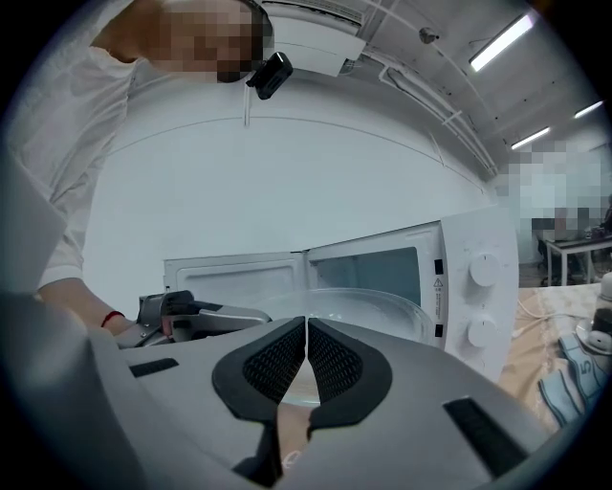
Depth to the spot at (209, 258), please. roughly 10.8 inches
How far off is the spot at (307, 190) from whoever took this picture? roughly 36.0 inches
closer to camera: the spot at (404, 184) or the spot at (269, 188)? the spot at (269, 188)
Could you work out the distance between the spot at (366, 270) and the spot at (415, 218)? roughly 41.5 inches
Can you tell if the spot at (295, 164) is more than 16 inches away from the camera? yes
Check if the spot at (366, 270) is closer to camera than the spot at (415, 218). yes
